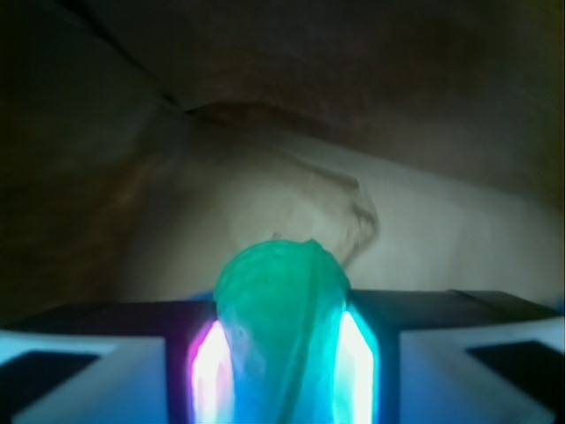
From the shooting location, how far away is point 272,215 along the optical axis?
0.411 feet

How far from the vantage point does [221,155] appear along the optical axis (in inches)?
5.28

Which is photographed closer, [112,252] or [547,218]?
[547,218]

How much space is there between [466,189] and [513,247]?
0.028 metres

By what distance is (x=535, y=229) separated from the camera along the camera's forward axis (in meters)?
0.103

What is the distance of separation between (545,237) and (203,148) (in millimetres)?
146

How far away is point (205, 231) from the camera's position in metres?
0.130

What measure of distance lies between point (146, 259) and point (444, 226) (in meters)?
0.127

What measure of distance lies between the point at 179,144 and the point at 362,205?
8.7cm

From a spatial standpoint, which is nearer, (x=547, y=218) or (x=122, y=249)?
(x=547, y=218)

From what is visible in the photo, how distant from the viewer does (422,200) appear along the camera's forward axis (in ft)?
0.373

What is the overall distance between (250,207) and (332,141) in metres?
0.046

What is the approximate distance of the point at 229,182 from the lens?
0.132 meters

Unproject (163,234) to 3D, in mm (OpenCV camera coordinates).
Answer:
(-48, 8, 133)

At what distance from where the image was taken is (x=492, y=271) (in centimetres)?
10.4

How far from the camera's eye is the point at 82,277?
128 mm

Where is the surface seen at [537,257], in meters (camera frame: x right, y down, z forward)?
(0.101, 0.016, 0.101)

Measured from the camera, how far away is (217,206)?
131 mm

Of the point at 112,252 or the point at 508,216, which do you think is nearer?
the point at 508,216

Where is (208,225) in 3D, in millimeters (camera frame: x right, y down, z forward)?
(-27, 4, 130)
